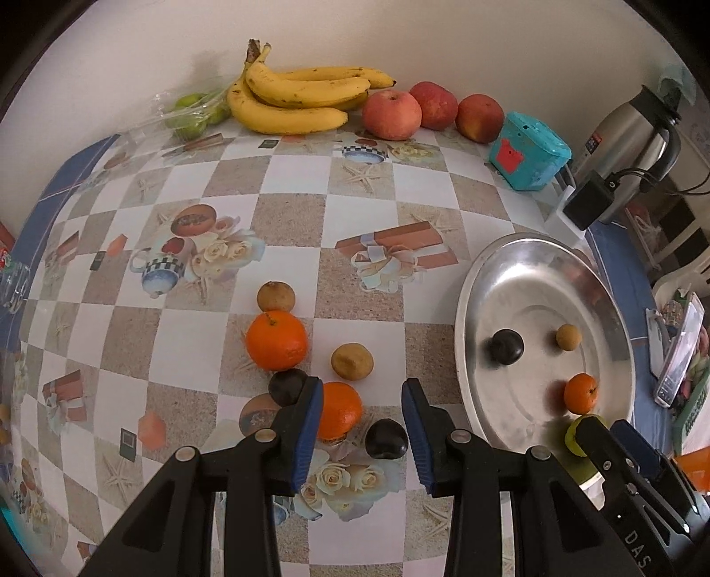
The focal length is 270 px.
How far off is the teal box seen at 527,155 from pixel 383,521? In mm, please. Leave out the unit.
387
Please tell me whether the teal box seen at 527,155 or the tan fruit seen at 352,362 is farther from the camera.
teal box
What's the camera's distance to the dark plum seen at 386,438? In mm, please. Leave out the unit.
152
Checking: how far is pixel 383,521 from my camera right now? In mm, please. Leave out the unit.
147
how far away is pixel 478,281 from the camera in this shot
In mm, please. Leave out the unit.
193
